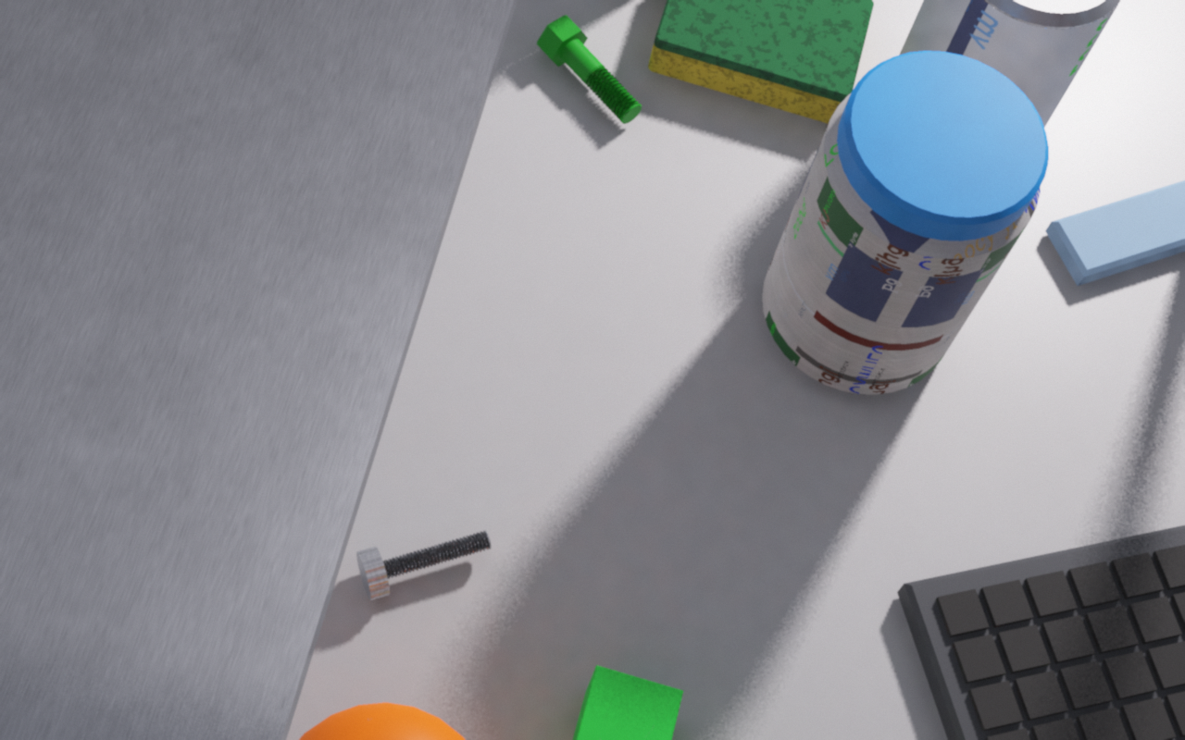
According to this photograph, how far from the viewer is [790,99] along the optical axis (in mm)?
811

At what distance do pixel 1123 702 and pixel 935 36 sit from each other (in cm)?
28.7

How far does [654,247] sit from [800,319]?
0.272 feet

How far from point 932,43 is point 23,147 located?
0.948 meters

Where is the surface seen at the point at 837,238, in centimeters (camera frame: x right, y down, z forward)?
(9.2, -4.9, 67.4)

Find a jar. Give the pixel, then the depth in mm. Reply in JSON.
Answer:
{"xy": [904, 220], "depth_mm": 645}

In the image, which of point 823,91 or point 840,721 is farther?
point 823,91

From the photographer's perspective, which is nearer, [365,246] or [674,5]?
[674,5]

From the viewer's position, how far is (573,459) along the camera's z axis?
2.387 feet

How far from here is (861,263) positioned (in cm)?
67.2

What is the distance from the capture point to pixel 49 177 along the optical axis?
1.480m

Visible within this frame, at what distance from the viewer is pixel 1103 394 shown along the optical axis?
773 mm

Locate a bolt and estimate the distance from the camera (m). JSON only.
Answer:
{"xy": [587, 67], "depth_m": 0.801}

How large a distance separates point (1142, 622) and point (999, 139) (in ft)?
0.662

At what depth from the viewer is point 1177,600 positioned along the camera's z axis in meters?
0.713

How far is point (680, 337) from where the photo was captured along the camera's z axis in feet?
2.493

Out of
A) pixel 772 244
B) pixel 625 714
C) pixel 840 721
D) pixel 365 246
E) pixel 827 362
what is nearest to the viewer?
pixel 625 714

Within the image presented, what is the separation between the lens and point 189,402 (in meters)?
1.402

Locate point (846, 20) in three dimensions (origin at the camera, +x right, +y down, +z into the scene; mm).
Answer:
(116, -159, 819)
